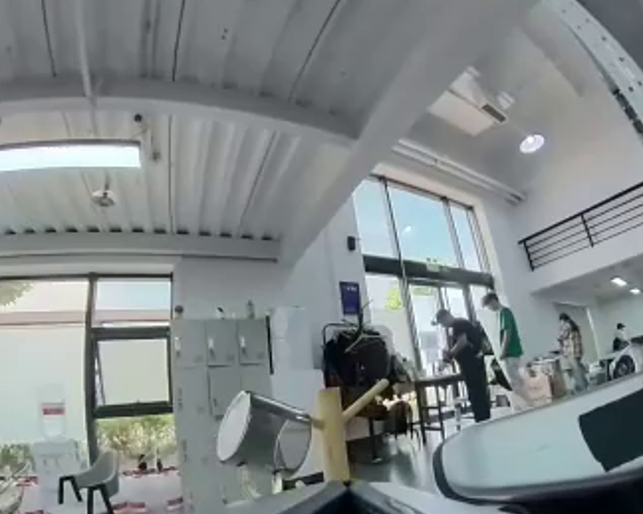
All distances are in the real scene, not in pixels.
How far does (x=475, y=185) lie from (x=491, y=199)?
658 mm

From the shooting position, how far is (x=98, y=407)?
2474 mm

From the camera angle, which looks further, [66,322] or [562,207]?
[562,207]

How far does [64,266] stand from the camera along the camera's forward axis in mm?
2788

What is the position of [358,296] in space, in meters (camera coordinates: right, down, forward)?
(0.493, 0.522, 3.995)

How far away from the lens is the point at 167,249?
124.35 inches

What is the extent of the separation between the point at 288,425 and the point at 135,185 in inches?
113.59

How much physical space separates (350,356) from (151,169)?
98.17 inches

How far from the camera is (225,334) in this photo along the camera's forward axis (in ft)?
8.695

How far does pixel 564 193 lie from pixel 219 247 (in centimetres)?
665.8

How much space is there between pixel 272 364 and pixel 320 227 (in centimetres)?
142.2

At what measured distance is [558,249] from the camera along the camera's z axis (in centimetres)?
561.6

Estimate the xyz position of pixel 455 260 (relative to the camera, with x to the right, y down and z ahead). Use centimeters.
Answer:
(263.7, 0.1, 568.2)

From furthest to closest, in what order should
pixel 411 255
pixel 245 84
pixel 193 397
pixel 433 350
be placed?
pixel 411 255, pixel 433 350, pixel 193 397, pixel 245 84

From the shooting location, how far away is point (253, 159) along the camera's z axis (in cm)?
250.5

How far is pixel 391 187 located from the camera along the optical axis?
18.817ft

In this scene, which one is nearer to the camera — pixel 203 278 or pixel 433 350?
pixel 203 278

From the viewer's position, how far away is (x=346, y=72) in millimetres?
1863

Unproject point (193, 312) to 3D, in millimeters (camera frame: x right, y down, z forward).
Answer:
(-1379, 550, 3070)

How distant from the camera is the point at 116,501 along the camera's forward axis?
5.832 ft

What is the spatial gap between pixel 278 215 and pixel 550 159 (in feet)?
19.885

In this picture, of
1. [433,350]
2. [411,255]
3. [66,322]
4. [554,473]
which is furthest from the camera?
[411,255]

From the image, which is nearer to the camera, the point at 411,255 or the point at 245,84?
the point at 245,84
